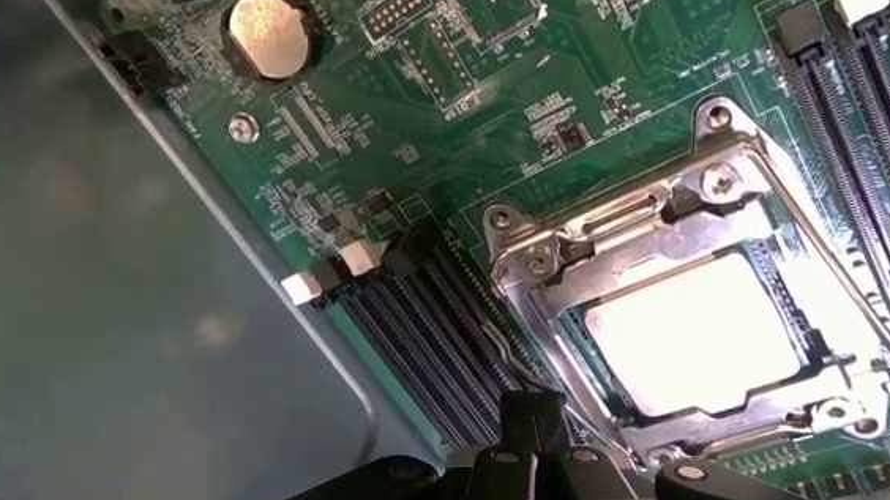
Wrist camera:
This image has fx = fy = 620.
Input: Any idea how wide the cpu at pixel (696, 328) is in cm?
Output: I'd say 4.3 cm.
Input: Estimate the distance between the camera and the socket at pixel (696, 291). Answer in cm.
Output: Approximately 14.7 cm.
Input: For the log: distance between the cpu at pixel (696, 328) and the socket at pixel (696, 291) in cm?
Output: Roughly 1.1 cm in a straight line.
